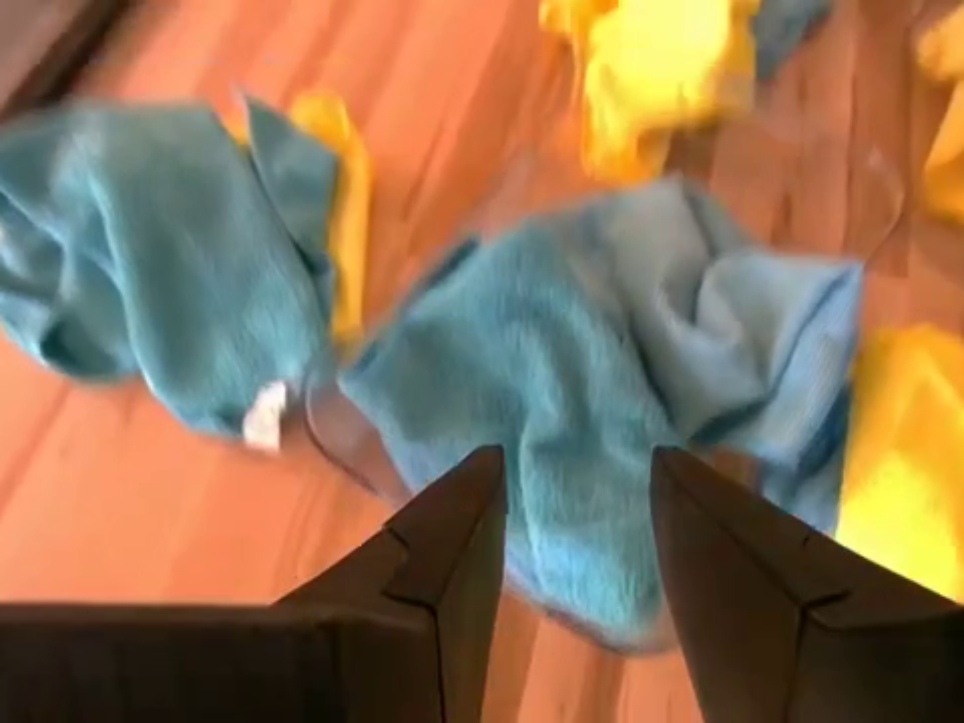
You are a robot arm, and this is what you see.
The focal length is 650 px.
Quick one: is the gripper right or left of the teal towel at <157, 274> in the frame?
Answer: Right.
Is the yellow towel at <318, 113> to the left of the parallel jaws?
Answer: Yes.
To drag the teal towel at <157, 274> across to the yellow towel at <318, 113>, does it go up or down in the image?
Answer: Up.
